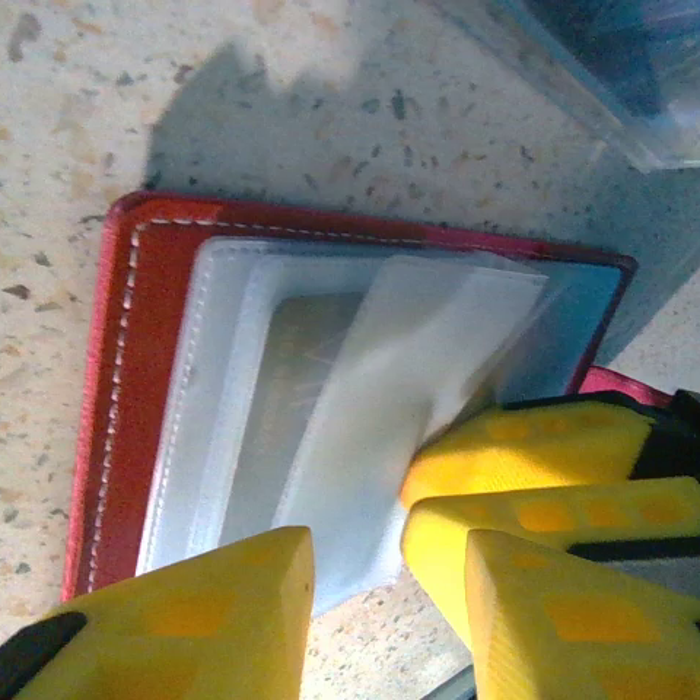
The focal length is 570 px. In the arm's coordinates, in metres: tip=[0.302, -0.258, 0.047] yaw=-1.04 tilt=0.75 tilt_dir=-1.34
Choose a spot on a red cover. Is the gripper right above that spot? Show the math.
Red cover: at (155, 232)
Spot straight below the gripper: (292, 458)
Offset right in the picture: about -0.012 m
Offset up in the picture: about 0.052 m
Picture right, in the arm's axes = (cos(yaw), sin(yaw)) = (cos(-1.04), sin(-1.04)) = (0.506, -0.862)
Picture up, in the arm's axes = (-sin(yaw), cos(yaw)) = (0.862, 0.506)
Move = offset right * picture right + offset up * picture up = -0.012 * (0.506, -0.862) + 0.052 * (0.862, 0.506) = (0.039, 0.037) m
New position = tip + move = (0.302, -0.258) + (0.039, 0.037) = (0.341, -0.221) m
Length of the move = sqrt(0.039^2 + 0.037^2) = 0.054 m
Lined up (within 0.02 m)? 0.054 >= 0.02, so no
